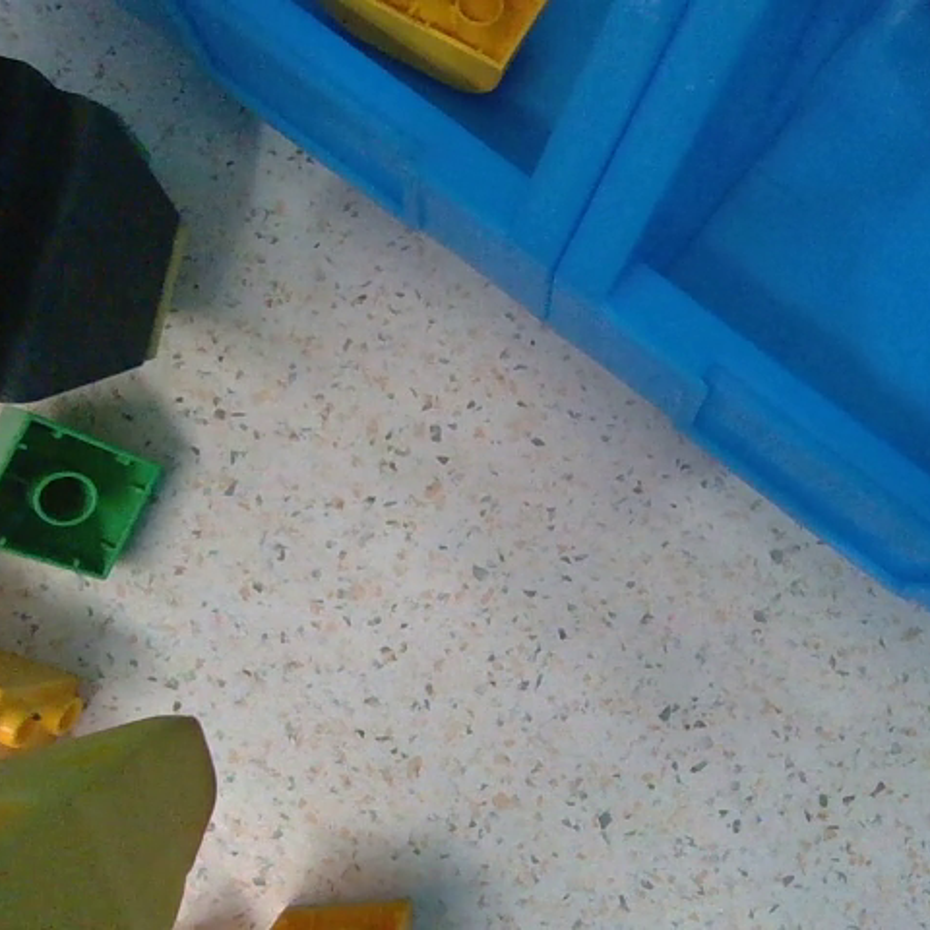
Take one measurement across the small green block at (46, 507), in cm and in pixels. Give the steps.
Actual size: about 3.1 cm
Opposite edges: (27, 555), (76, 433)
Apparent size = sqrt((76 - 27)^2 + (555 - 433)^2) = 131 px
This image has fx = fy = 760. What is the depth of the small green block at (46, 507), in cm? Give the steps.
Depth = focal length * actual size / apparent size = 760 * 3.1 / 131 = 18.0 cm
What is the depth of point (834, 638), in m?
0.208
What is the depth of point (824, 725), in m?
0.204
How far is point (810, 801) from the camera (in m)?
0.200
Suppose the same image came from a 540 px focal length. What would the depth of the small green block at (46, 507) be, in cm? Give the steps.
Depth = focal length * actual size / apparent size = 540 * 3.1 / 131 = 12.8 cm
